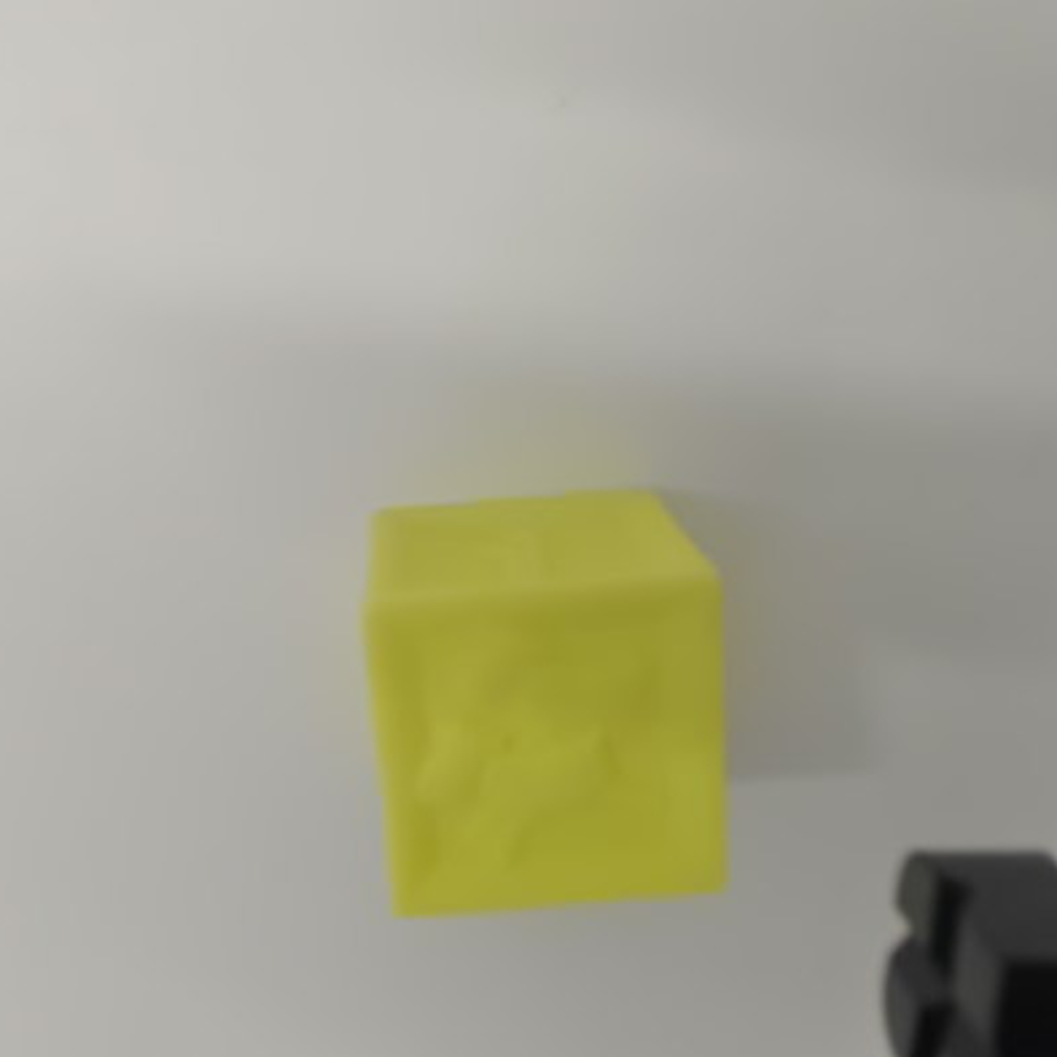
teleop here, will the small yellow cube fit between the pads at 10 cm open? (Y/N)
Y
